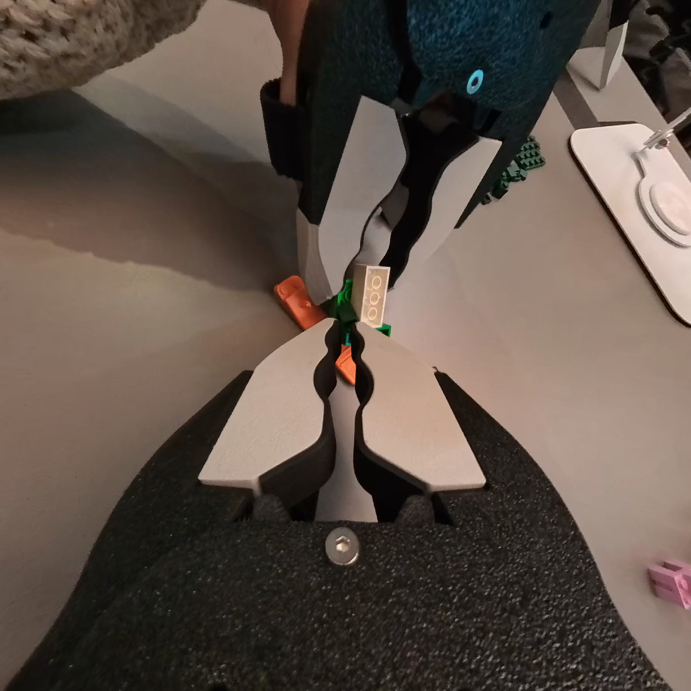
[INFO] the white brick at (372, 295) camera range (millimetres): 149
[INFO] point (83, 27) to the white brick at (372, 295) dist (millimetres): 142
[INFO] camera-to-point (272, 485) distance (millimetres): 63
